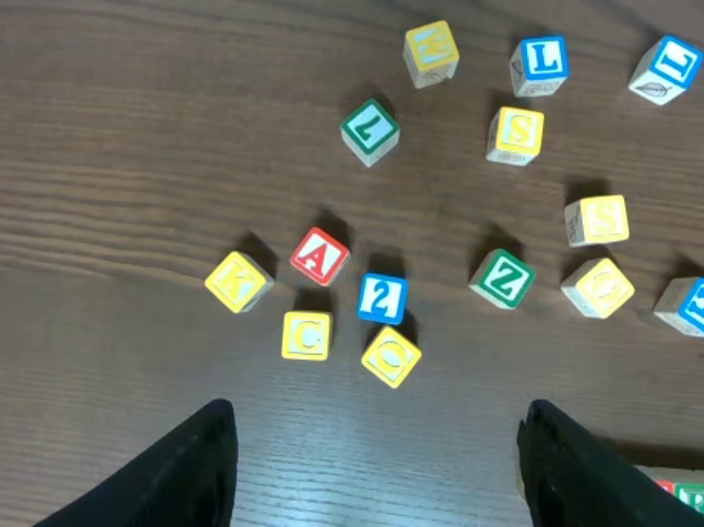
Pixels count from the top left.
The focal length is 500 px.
**Question:** Is the green-edged cube @ (501,281) farther than 510 millimeters from the gripper's fingertips by straight-line distance? Return a boolean.
**Answer:** False

**Question:** The yellow-faced cube @ (392,354) is the target. Which way does the green-edged cube @ (501,281) have to move in the image to reach it, right or left?
**Answer:** Left.

